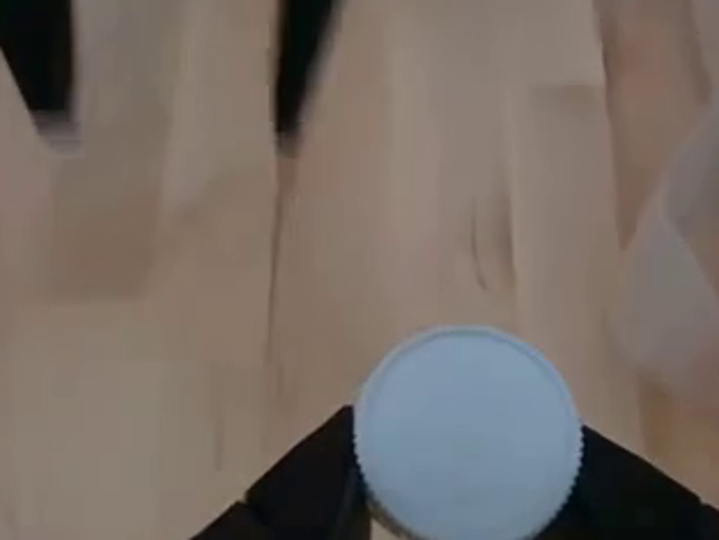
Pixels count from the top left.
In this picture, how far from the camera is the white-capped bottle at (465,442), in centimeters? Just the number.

8.7

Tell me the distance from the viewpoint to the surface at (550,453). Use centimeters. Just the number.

8.5

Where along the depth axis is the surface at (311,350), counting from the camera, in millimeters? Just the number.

269

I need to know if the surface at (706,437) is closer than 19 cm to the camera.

no

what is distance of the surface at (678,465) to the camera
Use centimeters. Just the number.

24.9

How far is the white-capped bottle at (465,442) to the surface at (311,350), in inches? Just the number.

7.3

